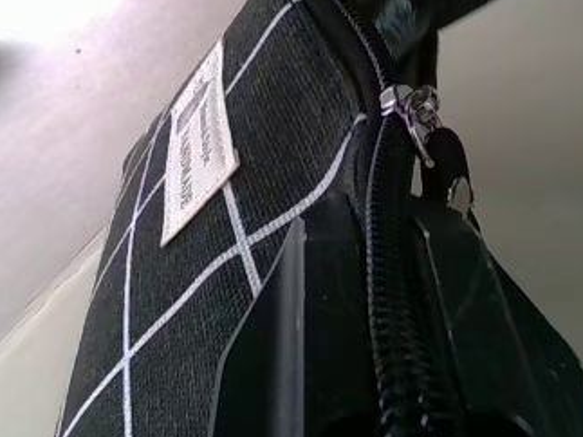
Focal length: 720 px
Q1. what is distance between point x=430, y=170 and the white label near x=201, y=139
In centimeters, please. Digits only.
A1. 8.0

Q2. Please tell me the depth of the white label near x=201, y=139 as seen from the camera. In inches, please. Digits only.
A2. 6.5

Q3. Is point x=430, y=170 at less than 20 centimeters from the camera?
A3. Yes

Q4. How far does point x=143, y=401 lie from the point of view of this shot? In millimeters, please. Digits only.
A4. 133

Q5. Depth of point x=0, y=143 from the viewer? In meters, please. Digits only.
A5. 0.350

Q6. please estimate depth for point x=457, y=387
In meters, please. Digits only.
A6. 0.064

